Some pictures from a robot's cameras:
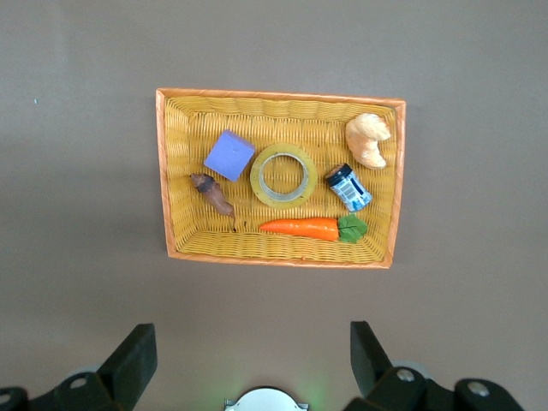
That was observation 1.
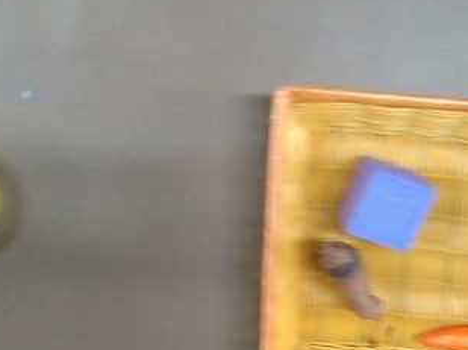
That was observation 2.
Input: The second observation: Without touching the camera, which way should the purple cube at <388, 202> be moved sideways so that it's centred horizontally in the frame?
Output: left
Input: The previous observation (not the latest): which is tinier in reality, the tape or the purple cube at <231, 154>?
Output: purple cube
